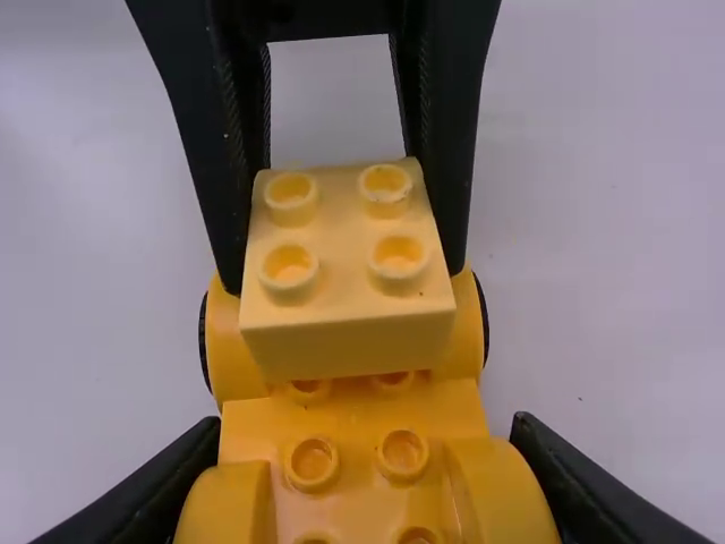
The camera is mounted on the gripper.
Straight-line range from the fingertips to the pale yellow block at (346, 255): 0.044 meters.
